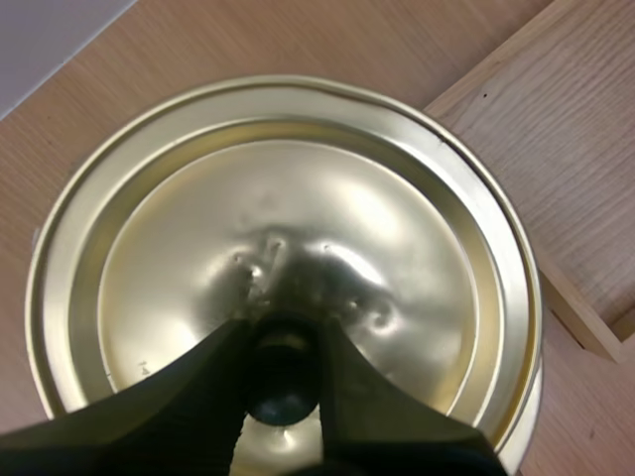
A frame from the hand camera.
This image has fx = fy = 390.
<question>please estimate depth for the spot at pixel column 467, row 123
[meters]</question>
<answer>Around 0.202 m</answer>
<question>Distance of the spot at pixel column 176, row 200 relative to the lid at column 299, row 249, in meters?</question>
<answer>Around 0.045 m</answer>
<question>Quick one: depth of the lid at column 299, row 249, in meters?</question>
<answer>Around 0.134 m</answer>
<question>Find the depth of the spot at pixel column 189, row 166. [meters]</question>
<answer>Around 0.131 m</answer>
